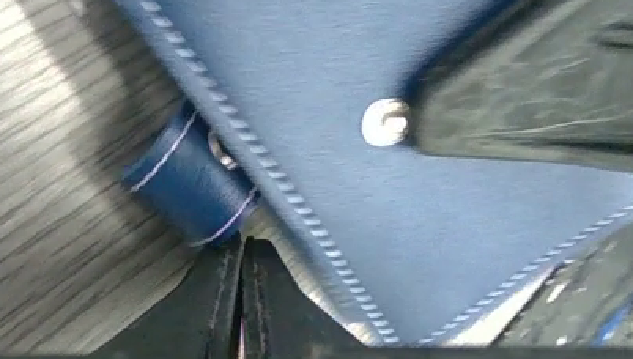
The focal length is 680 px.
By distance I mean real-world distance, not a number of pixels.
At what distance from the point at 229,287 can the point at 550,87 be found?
0.07 m

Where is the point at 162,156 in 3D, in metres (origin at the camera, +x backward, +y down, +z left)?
(-0.121, -0.004, 0.028)

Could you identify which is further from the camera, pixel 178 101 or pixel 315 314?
pixel 178 101

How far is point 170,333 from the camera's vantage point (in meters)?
0.09

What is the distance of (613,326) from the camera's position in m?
0.33

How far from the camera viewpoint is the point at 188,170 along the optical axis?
0.406ft

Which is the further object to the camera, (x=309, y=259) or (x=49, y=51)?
(x=309, y=259)

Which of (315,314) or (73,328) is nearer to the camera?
(315,314)

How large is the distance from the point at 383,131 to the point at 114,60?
5.1 centimetres

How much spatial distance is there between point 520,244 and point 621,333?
22.5 centimetres

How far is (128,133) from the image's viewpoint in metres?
0.13

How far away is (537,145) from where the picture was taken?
0.13 m

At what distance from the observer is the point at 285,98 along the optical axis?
0.392 ft

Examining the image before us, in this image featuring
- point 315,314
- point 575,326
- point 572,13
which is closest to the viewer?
point 315,314

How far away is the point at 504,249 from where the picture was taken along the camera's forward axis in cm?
14.6

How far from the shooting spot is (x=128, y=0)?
104 millimetres

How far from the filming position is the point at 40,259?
0.393 feet

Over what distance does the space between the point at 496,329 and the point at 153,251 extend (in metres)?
0.16

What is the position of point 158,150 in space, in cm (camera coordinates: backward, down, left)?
(-12.0, -0.5, 2.9)

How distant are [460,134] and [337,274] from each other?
3.6 centimetres

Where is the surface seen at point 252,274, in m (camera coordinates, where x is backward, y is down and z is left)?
(-0.118, 0.017, 0.011)

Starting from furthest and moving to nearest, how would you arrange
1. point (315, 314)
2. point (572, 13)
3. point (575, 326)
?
point (575, 326) → point (572, 13) → point (315, 314)

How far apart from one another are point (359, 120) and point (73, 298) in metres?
0.06
